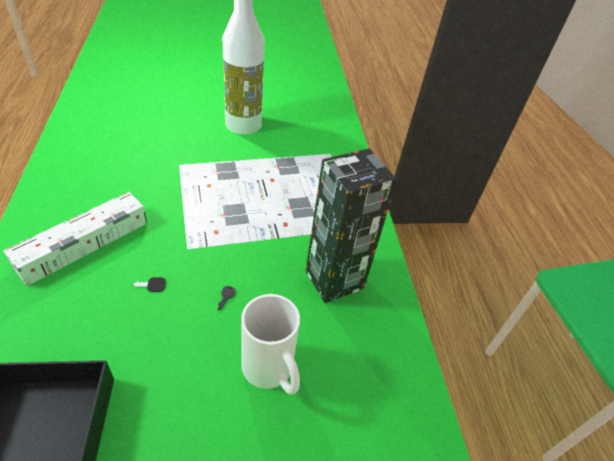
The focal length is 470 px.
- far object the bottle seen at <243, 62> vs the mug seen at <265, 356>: the bottle
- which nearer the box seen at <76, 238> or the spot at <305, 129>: the box seen at <76, 238>
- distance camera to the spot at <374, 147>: 2562 mm
